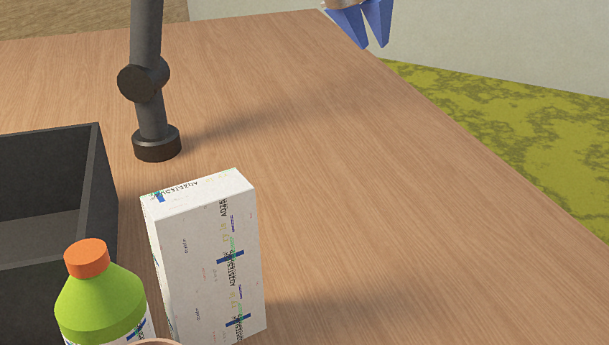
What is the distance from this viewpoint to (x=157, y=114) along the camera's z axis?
0.779 metres

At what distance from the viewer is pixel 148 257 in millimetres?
620

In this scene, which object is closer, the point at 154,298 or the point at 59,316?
the point at 59,316

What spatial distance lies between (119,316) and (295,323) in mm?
192

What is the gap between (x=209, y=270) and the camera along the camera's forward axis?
452 millimetres

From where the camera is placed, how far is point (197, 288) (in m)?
0.454

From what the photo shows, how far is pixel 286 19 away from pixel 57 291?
44.02 inches

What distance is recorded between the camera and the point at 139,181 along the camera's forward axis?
760 millimetres

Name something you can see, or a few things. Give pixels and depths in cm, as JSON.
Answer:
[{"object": "bottle", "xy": [100, 300], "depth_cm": 39.1}]

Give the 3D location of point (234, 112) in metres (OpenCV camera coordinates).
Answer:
(-0.125, -0.107, 0.946)

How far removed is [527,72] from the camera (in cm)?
311.8

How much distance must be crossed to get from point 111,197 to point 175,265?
27.0 cm

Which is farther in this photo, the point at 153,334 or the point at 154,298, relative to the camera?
the point at 154,298

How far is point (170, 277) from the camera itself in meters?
0.434

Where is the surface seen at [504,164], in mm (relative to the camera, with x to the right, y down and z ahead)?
(293, -12, 778)

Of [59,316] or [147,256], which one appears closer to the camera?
[59,316]

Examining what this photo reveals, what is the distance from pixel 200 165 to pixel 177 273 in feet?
1.225

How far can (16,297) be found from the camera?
1.463 feet
